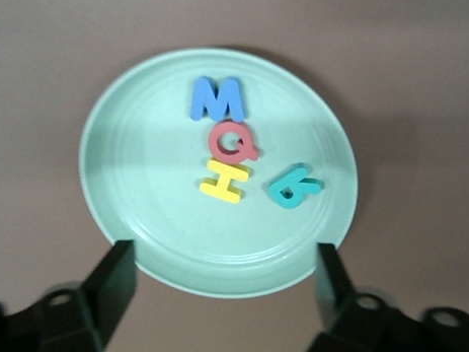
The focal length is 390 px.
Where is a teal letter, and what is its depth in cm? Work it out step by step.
Pixel: (294, 188)
Edges: (274, 200), (308, 178)
Apparent size = √((308 - 274)² + (200 - 178)²) = 40 px
Real size ≈ 3.1 cm
Depth = focal length · real size / apparent size = 390 · 3.1 / 40 = 30.2 cm
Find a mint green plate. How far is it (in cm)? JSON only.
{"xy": [126, 208], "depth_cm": 31.2}
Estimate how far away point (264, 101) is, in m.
0.275
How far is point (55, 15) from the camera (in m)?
0.275
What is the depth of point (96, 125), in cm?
27.8
